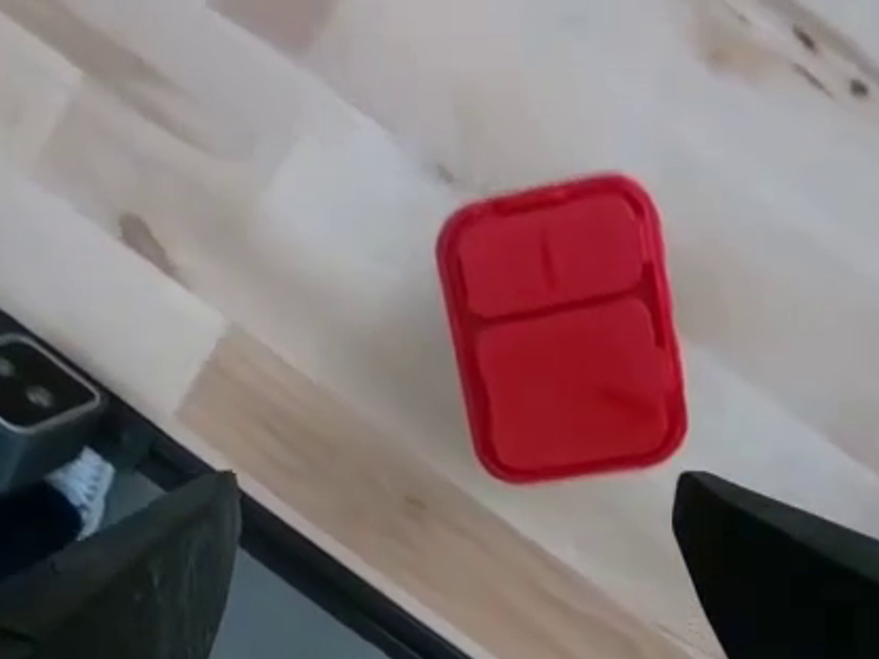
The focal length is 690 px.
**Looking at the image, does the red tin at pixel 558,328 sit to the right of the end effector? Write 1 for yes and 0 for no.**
1

